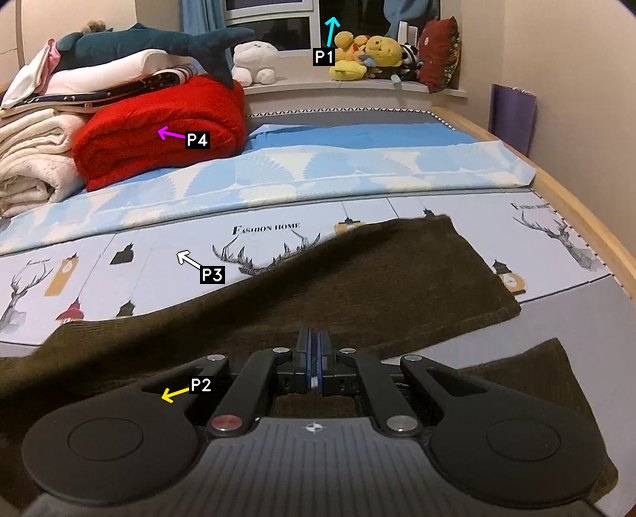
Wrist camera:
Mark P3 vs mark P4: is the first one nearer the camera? yes
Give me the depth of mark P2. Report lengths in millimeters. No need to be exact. about 63 millimetres
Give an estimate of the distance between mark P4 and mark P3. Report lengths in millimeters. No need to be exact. about 465 millimetres
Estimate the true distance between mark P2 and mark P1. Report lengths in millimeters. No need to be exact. about 2376 millimetres
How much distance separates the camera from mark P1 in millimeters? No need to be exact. about 1585 millimetres
